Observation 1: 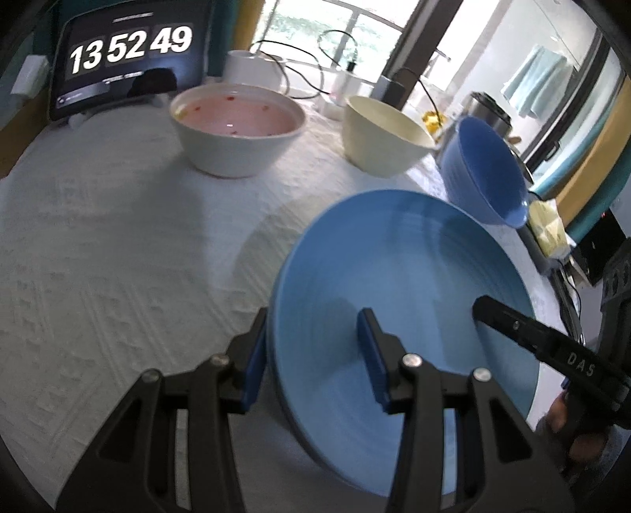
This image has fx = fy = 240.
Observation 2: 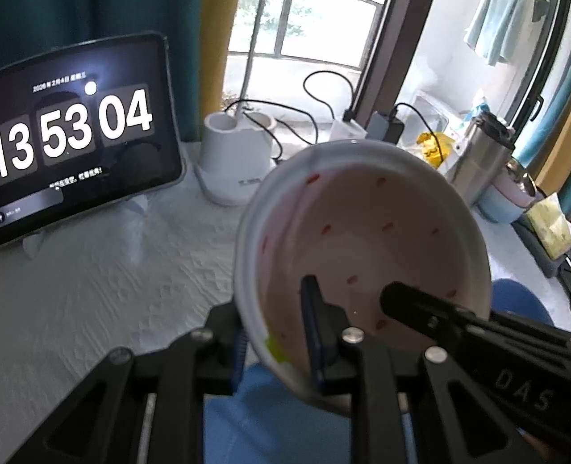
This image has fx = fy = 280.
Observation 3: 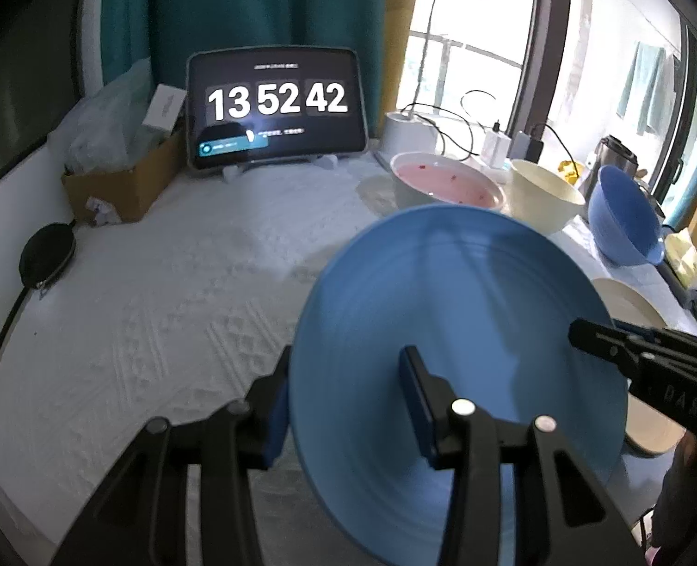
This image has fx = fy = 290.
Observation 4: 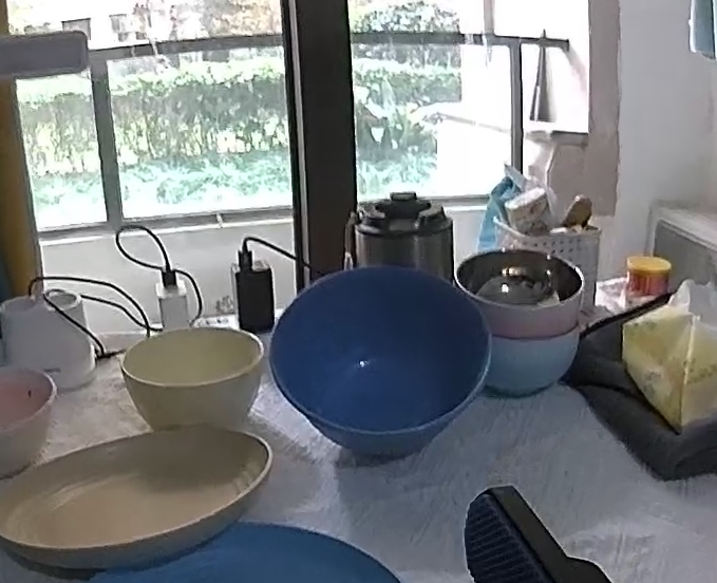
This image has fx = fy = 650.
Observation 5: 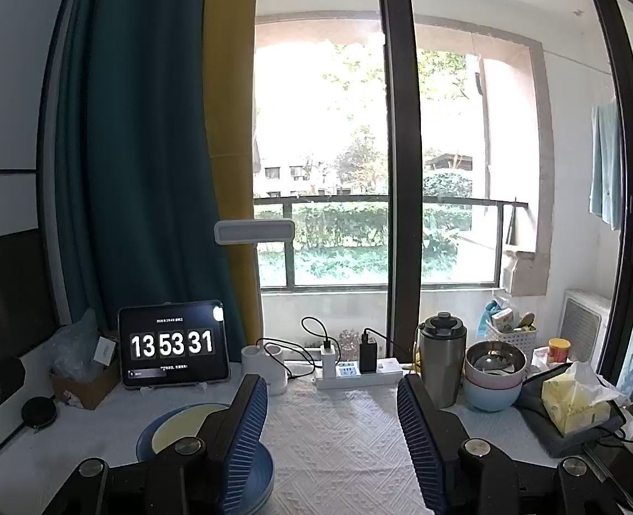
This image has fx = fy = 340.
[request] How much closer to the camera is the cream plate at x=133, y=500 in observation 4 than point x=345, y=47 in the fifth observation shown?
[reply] 1.460 m
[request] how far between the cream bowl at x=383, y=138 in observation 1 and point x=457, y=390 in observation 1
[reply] 0.222 m
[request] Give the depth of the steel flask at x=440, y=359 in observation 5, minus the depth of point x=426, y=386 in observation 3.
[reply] 0.453 m
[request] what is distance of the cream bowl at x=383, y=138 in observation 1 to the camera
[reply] 0.214 m
